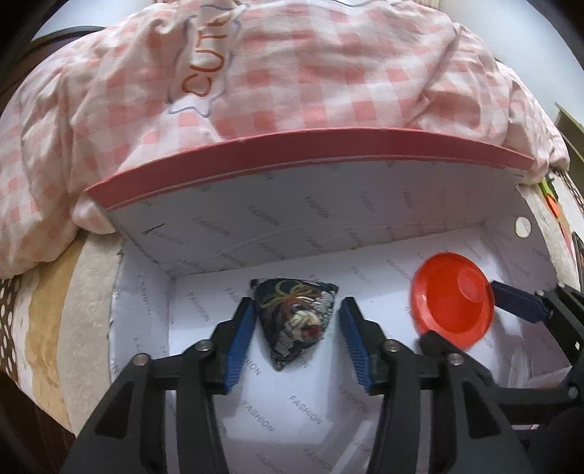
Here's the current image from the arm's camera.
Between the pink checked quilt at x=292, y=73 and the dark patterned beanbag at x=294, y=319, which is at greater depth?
the pink checked quilt
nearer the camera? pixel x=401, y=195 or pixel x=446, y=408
pixel x=446, y=408
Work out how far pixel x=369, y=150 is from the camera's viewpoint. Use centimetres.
8 cm
